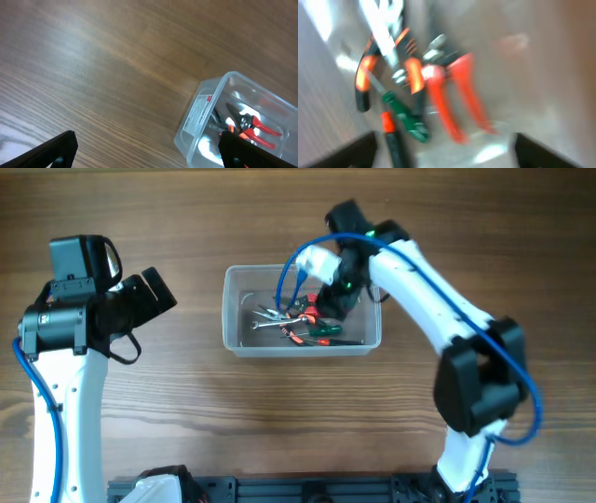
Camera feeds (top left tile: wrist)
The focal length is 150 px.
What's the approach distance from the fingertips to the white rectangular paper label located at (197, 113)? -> 16.1 centimeters
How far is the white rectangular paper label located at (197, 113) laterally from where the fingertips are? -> 9.1 centimeters to the right
